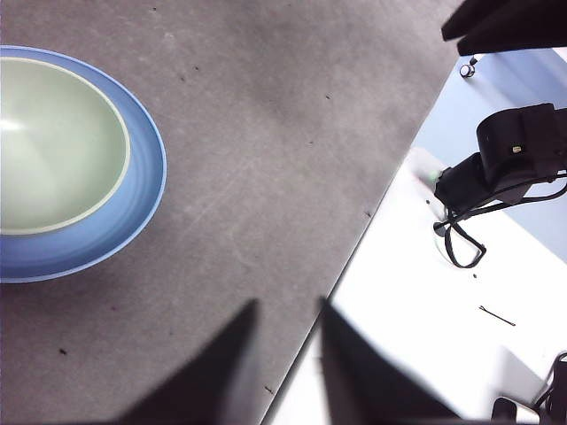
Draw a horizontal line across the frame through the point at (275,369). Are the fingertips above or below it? Above.
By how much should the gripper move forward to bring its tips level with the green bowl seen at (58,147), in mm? ~225 millimeters.
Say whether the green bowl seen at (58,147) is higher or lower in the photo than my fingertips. Higher.
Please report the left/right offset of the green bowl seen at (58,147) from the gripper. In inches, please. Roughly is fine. 8 inches to the left.
